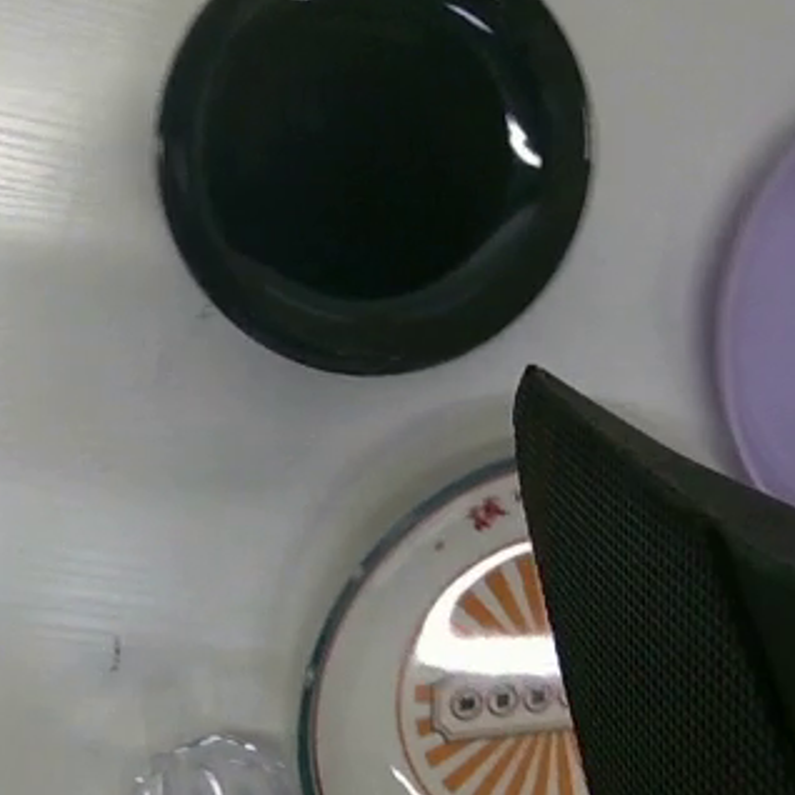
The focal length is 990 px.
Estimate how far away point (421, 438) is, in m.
0.353
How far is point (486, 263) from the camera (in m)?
0.338
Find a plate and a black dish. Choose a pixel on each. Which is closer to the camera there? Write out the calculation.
Plate: pixel (441, 758), depth ≈ 36.3 cm
Black dish: pixel (373, 116), depth ≈ 32.9 cm
Compare the depths: 32.9 < 36.3
Closer to the camera: black dish
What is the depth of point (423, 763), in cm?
36.2
